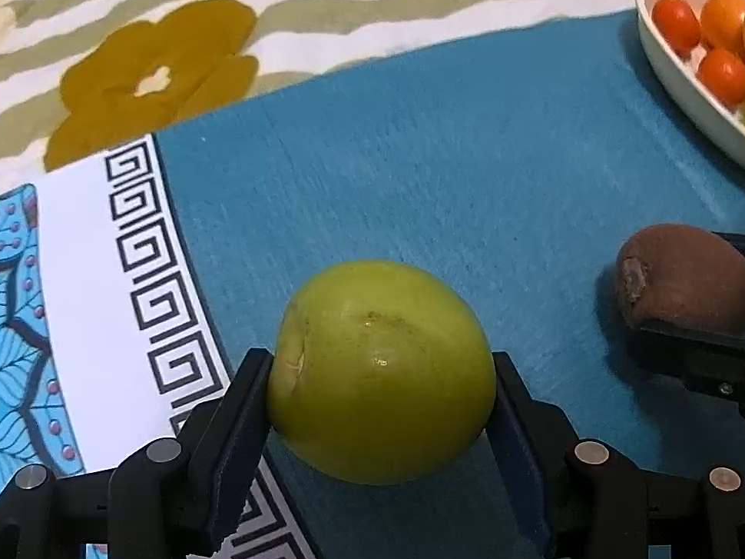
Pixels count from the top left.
Q: Suppose the camera sits at the origin with axes x right, y up, z backward. Where, in centimetres, is the green apple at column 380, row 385?
A: [0.0, -2.7, -8.5]
